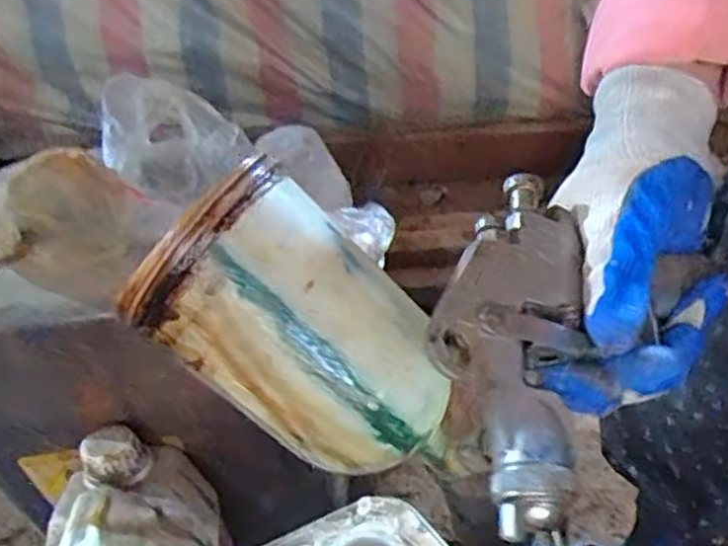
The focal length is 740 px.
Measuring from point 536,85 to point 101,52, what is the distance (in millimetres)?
733

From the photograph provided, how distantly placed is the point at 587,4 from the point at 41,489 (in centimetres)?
115.2

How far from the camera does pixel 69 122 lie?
1561 mm

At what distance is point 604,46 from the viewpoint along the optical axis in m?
0.347

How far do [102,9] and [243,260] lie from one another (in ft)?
3.896

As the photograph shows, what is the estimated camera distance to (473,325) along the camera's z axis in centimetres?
25.8

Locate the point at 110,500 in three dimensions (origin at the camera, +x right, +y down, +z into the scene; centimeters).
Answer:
(-18.7, 17.1, 55.7)

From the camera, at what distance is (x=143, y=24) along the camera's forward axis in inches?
52.76

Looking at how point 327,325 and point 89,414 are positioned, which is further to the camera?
point 89,414

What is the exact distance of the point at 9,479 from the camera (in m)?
0.658

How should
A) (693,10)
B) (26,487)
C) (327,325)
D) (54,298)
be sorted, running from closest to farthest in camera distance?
(327,325) < (693,10) < (54,298) < (26,487)

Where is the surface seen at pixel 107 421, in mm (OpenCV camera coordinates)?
(-211, 126, 632)

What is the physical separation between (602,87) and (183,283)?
0.209 m

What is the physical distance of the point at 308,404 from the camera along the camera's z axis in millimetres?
265

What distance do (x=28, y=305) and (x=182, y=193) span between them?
0.554ft

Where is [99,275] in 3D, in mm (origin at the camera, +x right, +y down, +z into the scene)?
(-196, 6, 589)

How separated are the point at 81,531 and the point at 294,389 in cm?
33.4

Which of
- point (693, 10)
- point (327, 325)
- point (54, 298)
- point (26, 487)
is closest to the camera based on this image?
point (327, 325)

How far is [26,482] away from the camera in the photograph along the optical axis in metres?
0.664

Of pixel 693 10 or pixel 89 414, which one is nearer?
pixel 693 10

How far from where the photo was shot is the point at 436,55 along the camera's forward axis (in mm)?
1289

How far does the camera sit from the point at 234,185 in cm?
26.2
